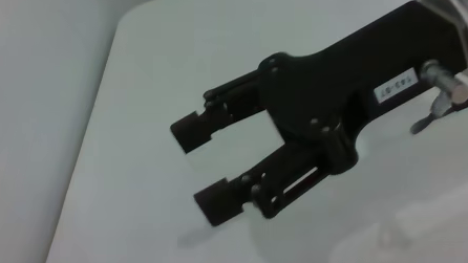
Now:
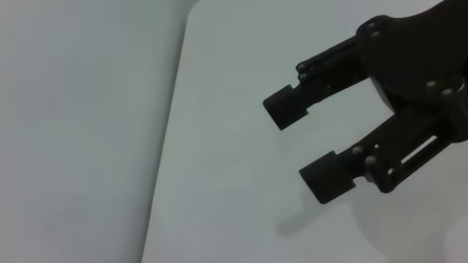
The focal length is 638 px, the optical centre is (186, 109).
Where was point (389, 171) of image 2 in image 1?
[273, 199]
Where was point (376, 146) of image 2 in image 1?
[263, 174]
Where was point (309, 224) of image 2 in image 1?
[209, 238]
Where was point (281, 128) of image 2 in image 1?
[186, 151]
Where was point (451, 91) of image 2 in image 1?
[329, 129]
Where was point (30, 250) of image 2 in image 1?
out of view
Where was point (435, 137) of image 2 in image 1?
[316, 169]
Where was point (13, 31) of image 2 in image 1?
out of view
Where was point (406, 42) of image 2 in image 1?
[298, 80]
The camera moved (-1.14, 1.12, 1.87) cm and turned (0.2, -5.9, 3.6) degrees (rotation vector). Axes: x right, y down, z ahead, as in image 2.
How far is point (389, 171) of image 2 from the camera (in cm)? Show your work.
Same point in image 1: (273, 199)
Lens distortion: small
Corrected for the turn = (273, 199) rotated by (-0.2, 5.9, -3.6) degrees = (347, 195)
Disparity in x = 347 - 389 = -42 px
Pixels from centre = 347 - 186 = 161 px
Depth = (focal length * move right - pixels from centre * move ahead) / disparity = (638 * (-1.14) - 161 * 1.87) / (-42) = (-727.32 - 301.07) / (-42) = -1028.39 / (-42) = 24.5 cm
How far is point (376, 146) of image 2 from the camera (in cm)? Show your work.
Same point in image 1: (263, 174)
Lens distortion: small
Corrected for the turn = (263, 174) rotated by (-0.2, 5.9, -3.6) degrees = (335, 170)
Disparity in x = 335 - 376 = -41 px
Pixels from centre = 335 - 186 = 149 px
Depth = (focal length * move right - pixels from centre * move ahead) / disparity = (638 * (-1.14) - 149 * 1.87) / (-41) = (-727.32 - 278.63) / (-41) = -1005.95 / (-41) = 24.5 cm
